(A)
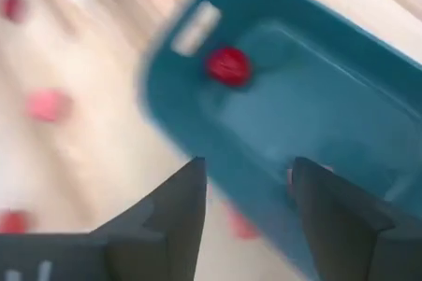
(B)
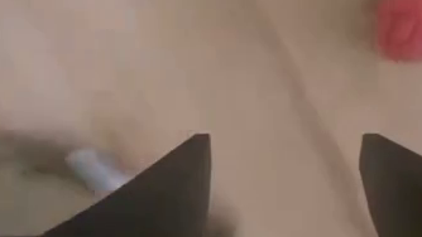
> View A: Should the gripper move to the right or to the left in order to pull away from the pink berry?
right
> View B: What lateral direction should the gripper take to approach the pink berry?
right
